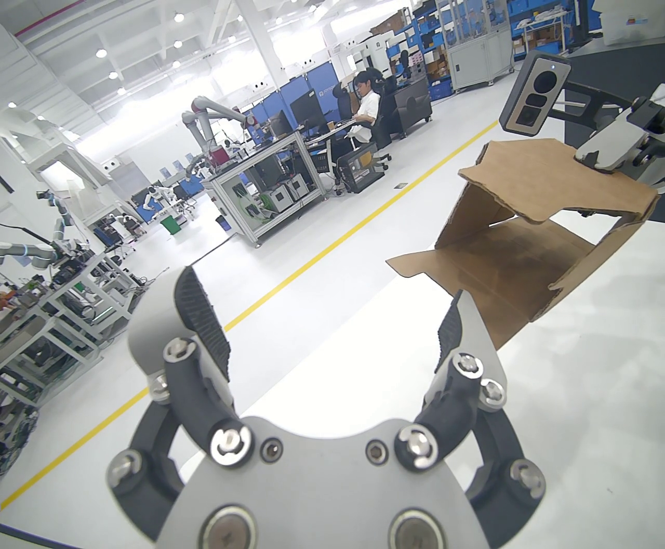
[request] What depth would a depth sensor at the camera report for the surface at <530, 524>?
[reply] roughly 0.23m
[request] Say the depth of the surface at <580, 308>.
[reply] roughly 0.37m
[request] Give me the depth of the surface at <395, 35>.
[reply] roughly 3.76m
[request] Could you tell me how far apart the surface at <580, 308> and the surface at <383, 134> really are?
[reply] roughly 4.36m
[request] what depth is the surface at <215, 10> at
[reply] roughly 5.33m
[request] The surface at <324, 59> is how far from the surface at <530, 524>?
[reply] roughly 9.07m
